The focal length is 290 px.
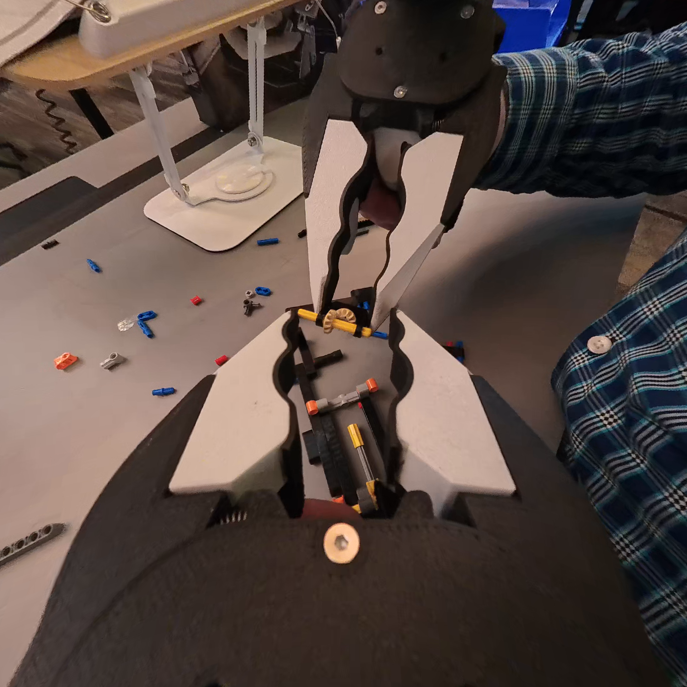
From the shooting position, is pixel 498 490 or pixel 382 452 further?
pixel 382 452

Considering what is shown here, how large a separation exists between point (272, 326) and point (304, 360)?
0.408 ft

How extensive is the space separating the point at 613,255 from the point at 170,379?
0.43 m

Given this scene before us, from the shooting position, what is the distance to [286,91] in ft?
1.65

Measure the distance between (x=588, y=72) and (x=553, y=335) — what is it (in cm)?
18.7

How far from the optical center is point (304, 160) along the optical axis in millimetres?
148

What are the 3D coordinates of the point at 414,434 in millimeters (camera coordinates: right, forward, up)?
(18, 73, -23)

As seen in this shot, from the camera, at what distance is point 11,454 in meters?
0.22

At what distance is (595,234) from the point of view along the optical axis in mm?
303

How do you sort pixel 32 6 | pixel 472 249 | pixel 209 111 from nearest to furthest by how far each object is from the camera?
pixel 32 6, pixel 472 249, pixel 209 111

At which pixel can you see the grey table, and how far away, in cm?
[111, 427], 22.9 cm

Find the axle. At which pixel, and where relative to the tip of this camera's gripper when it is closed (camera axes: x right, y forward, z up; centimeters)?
(308, 315), offset (-1.8, -0.1, -0.1)

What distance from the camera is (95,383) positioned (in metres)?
0.25

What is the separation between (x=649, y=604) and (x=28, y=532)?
1.163 ft

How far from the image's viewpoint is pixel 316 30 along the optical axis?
47.2 centimetres

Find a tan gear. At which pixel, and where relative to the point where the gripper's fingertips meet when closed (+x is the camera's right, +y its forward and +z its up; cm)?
(329, 320), offset (-0.7, -0.7, -0.4)

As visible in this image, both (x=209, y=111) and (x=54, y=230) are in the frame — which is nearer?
(x=54, y=230)

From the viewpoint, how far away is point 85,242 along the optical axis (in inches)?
13.90

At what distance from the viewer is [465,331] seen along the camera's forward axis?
254 mm

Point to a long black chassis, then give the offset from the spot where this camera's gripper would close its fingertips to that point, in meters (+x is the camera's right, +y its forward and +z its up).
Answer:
(334,438), offset (-0.006, 0.053, -0.083)

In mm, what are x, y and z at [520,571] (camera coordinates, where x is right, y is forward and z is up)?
(28, 46, -36)
